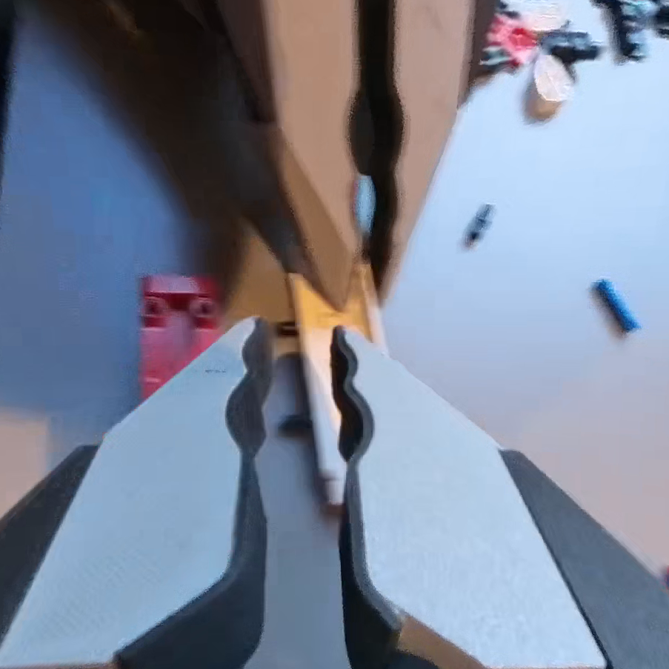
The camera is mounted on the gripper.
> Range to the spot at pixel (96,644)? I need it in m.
0.061 meters.
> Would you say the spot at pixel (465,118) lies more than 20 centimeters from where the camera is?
Yes.
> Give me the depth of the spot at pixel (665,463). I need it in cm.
22.6 centimeters.
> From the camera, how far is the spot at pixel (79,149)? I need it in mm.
211 millimeters.
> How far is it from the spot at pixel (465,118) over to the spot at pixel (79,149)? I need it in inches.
6.1 inches.
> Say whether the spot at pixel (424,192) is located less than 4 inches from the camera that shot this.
No.
